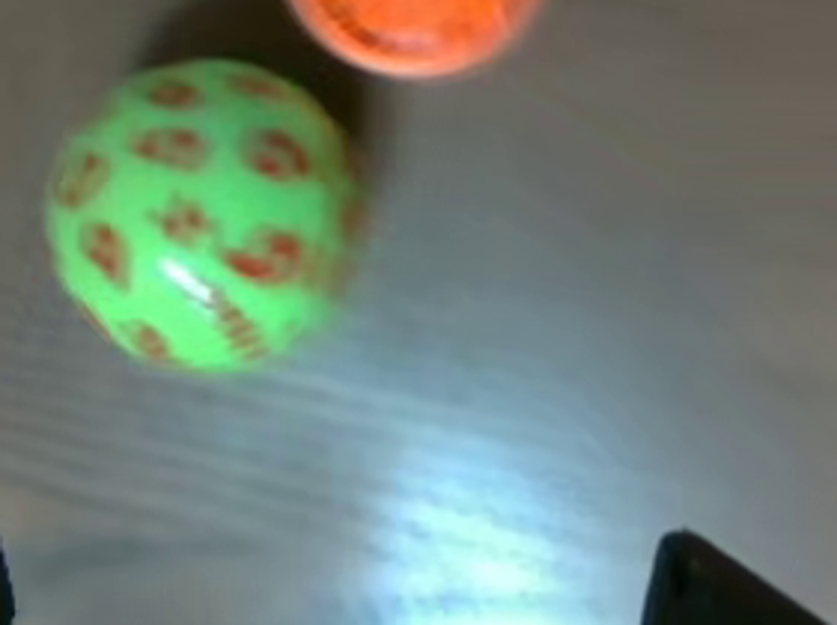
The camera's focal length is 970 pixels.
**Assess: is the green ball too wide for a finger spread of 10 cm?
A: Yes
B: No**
B

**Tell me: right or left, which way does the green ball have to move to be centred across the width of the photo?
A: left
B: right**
B

